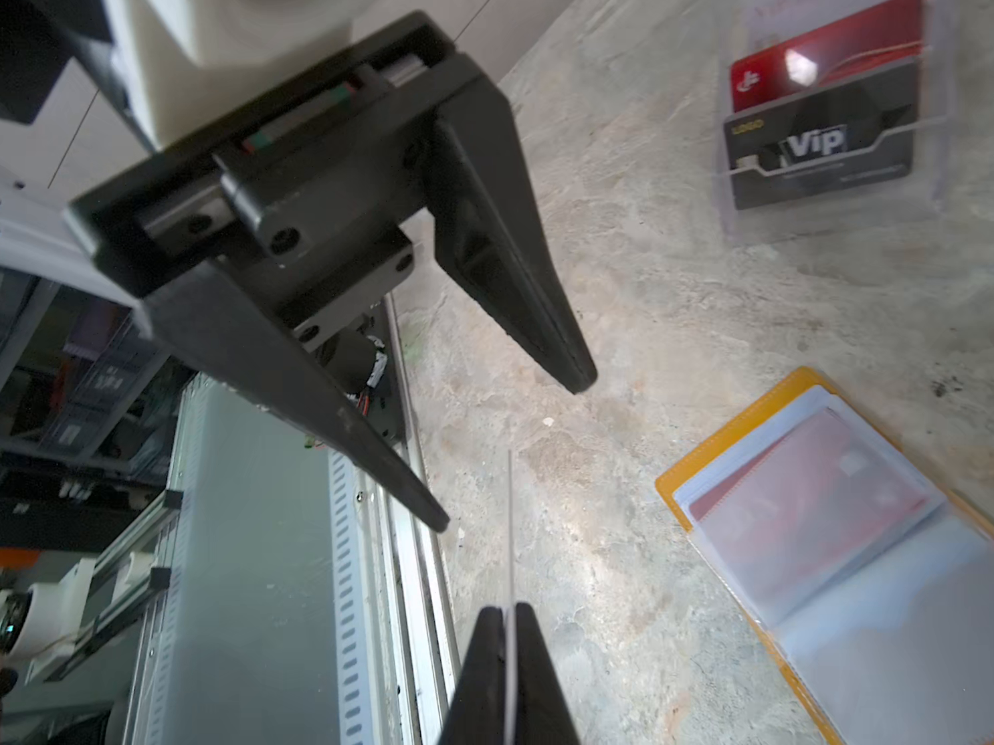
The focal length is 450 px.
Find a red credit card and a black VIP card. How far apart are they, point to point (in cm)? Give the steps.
Red credit card: at (877, 35), depth ≈ 23.0 cm
Black VIP card: at (792, 133), depth ≈ 25.5 cm
Offset across the image ≈ 4.3 cm
Depth offset = 25.5 - 23.0 = 2.5 cm
Total distance = sqrt(offset across the image^2 + depth offset^2) = sqrt(4.3^2 + 2.5^2) = 5.0 cm
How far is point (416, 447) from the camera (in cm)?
42.7
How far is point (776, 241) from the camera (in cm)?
28.2
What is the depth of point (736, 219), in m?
0.30
